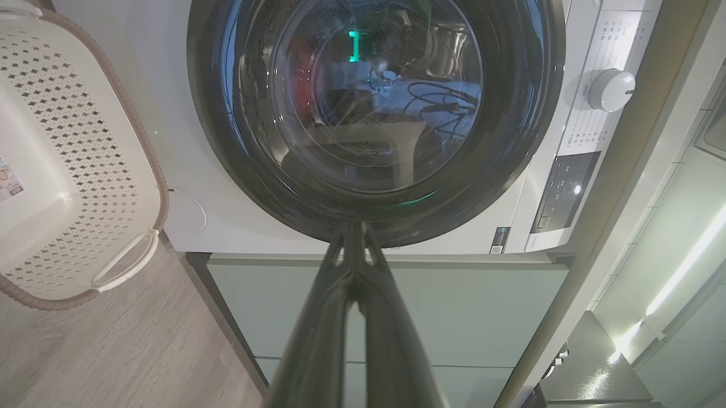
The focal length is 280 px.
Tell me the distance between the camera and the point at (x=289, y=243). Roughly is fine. 57 cm.
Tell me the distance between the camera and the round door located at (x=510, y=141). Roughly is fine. 39 cm.
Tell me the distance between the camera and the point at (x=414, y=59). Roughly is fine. 39 cm.
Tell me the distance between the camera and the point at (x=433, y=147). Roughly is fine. 44 cm.
